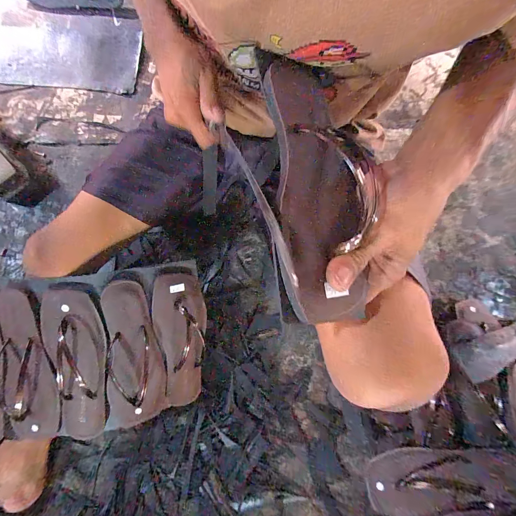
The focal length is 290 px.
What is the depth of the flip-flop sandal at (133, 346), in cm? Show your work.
Edge pixels: (130, 280), (136, 425)
Physical size ≈ 24.3 cm
Size in pixels = √((136 - 130)² + (425 - 280)²) = 145 px
Depth = focal length · physical size / size in pixels = 290 · 24.3 / 145 = 48.6 cm
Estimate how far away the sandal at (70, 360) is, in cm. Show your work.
Edge pixels: (63, 284), (89, 439)
Physical size ≈ 25.1 cm
Size in pixels = √((89 - 63)² + (439 - 284)²) = 157 px
Depth = focal length · physical size / size in pixels = 290 · 25.1 / 157 = 46.4 cm
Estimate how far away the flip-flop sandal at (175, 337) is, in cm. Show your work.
Edge pixels: (169, 272), (190, 403)
Physical size ≈ 23.5 cm
Size in pixels = √((190 - 169)² + (403 - 272)²) = 133 px
Depth = focal length · physical size / size in pixels = 290 · 23.5 / 133 = 51.2 cm
